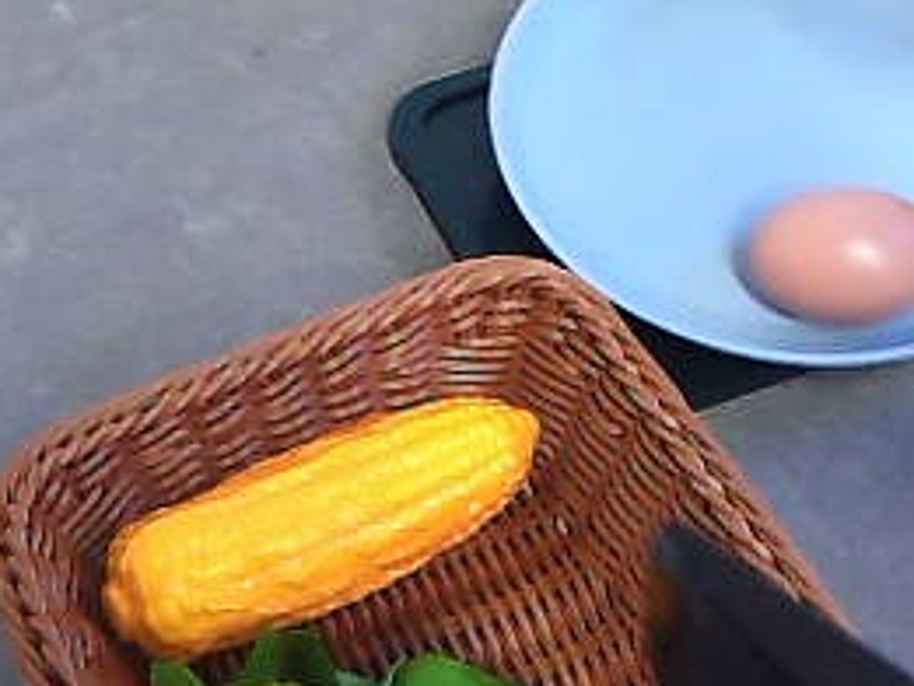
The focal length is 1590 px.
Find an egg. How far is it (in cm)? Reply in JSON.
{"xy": [842, 253], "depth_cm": 52.5}
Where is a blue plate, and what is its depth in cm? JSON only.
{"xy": [730, 54], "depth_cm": 62.7}
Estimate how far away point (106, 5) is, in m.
0.68
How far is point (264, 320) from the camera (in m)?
0.57
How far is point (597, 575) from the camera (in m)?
0.48
